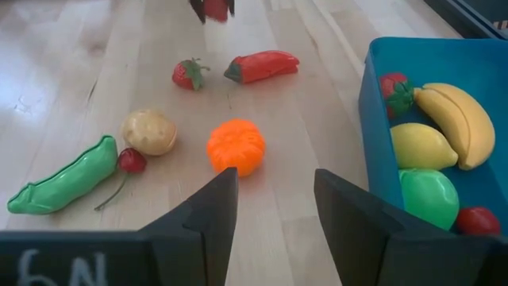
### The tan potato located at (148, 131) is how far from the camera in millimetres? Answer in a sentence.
From the viewpoint of this photo, the tan potato located at (148, 131) is 232mm away.

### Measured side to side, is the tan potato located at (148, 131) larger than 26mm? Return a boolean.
true

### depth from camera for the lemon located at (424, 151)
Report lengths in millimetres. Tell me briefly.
The camera depth at the lemon located at (424, 151) is 200mm.

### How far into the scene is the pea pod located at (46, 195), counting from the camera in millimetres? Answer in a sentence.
The camera depth at the pea pod located at (46, 195) is 210mm.

